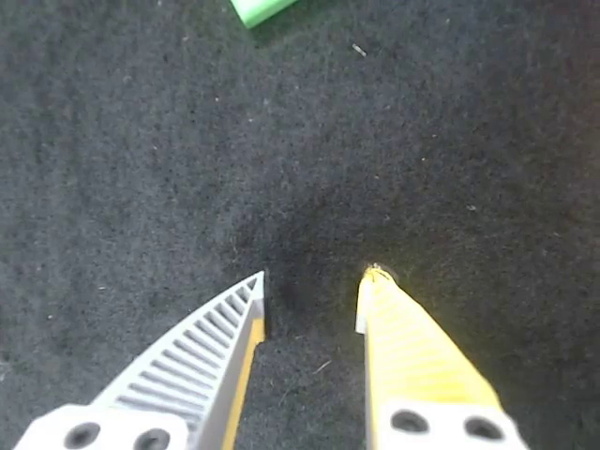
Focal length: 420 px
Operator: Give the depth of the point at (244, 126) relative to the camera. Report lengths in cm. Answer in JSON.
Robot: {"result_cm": 13.5}
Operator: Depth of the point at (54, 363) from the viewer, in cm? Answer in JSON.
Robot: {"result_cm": 15.9}
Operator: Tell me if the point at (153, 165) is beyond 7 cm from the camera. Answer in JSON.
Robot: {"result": true}
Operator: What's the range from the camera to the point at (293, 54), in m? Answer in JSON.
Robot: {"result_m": 0.130}
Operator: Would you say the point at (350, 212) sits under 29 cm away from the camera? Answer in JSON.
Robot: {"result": true}
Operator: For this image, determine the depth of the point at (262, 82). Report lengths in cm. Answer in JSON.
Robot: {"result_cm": 13.3}
